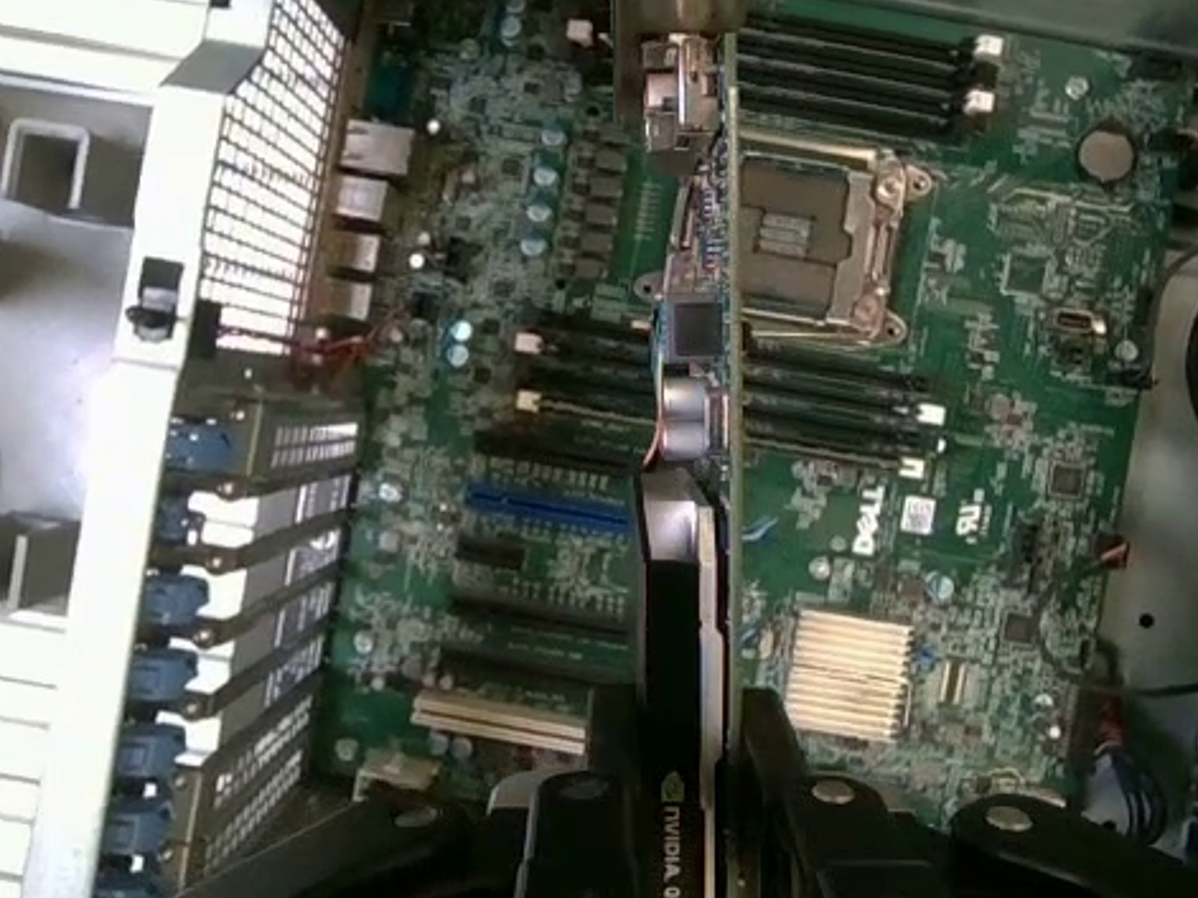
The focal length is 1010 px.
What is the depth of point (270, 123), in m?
0.272
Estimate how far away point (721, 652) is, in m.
0.140
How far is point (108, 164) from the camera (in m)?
0.371
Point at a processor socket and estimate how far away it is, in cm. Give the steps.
Location: (820, 207)
Edges: (810, 337), (840, 146)
Span in pixels = sqrt((840 - 810)^2 + (337 - 146)^2) = 193 px
Real span ≈ 7.2 cm
Distance = focal length * real span / span in pixels = 1010 * 7.2 / 193 = 37.7 cm
